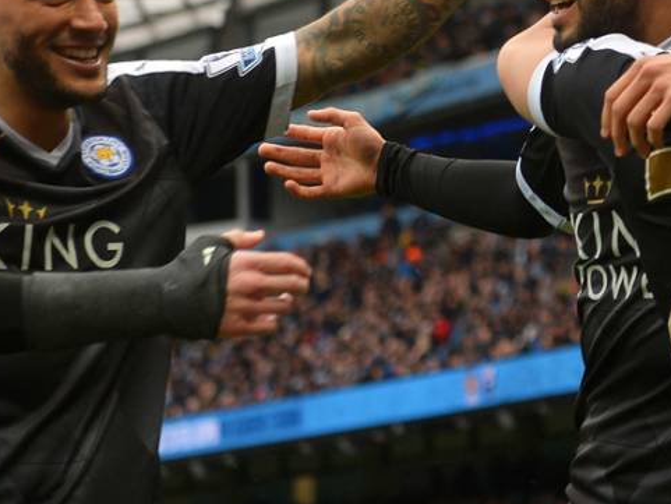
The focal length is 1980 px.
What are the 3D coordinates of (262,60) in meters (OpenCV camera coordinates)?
(-0.18, -0.48, 4.95)

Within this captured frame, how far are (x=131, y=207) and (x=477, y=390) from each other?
26597 mm

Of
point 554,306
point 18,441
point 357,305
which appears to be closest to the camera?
point 18,441

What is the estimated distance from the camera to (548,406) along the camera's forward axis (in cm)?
3062

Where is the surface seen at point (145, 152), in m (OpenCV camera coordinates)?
(-0.44, -0.23, 4.57)

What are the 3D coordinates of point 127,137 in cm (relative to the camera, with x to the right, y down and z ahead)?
(-48, -26, 457)

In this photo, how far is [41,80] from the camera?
14.4ft

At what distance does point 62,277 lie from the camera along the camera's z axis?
361 centimetres

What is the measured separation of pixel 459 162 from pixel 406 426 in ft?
91.9

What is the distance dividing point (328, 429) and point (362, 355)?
152 centimetres

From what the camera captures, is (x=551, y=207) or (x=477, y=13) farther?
(x=477, y=13)

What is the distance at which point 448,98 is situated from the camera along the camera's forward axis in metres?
38.7

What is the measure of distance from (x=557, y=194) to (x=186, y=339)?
161cm

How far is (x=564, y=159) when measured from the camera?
4620 mm

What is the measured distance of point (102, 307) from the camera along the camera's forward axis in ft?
11.7

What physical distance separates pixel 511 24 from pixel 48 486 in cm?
3527

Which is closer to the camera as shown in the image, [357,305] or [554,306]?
[554,306]

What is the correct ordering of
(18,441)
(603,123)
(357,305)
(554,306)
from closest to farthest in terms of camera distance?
(603,123) < (18,441) < (554,306) < (357,305)

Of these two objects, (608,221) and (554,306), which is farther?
(554,306)

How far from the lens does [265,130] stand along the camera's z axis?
4978 millimetres

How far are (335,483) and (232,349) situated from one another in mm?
3193

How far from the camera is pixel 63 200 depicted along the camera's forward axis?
14.4 ft

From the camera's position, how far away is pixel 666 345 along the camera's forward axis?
4.33 metres
